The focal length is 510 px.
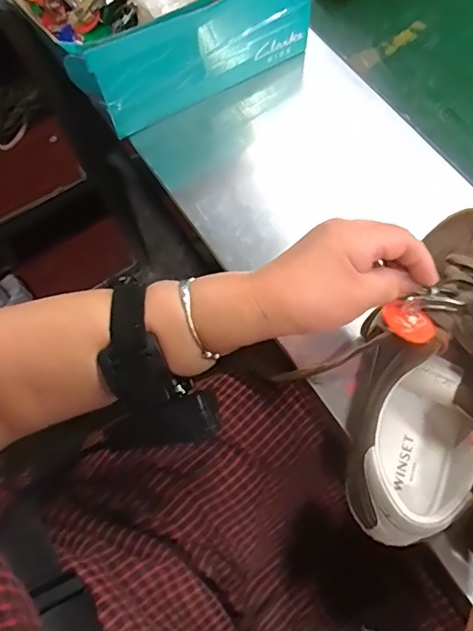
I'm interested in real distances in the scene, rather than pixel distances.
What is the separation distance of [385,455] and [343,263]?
5.95 inches

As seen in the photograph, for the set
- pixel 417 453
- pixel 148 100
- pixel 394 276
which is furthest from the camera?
pixel 148 100

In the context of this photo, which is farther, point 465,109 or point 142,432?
point 465,109

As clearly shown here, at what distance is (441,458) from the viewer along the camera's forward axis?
35.2 centimetres

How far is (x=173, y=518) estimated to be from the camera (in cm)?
41.3

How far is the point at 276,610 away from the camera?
466 millimetres

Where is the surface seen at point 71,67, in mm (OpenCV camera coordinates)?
(-129, -196, 393)

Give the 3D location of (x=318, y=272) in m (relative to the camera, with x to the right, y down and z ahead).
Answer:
(0.047, -0.025, 0.288)

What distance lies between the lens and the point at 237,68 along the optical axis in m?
0.484

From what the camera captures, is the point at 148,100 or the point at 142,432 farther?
the point at 148,100

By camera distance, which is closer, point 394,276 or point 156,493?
point 394,276

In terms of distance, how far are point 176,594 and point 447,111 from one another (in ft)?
1.653

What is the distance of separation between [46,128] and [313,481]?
0.727 meters

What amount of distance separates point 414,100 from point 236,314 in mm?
371

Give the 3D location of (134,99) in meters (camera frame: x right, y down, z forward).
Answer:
(-0.092, -0.197, 0.451)

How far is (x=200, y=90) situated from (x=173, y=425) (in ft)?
1.071

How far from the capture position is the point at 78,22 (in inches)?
19.02

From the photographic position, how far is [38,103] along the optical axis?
893 millimetres

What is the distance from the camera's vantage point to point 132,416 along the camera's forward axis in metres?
0.333

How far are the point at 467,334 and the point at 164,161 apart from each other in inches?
14.28

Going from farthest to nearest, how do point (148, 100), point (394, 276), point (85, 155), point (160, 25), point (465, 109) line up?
point (85, 155) > point (465, 109) > point (148, 100) > point (160, 25) > point (394, 276)

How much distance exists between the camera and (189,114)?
50.7 cm

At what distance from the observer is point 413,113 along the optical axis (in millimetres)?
512
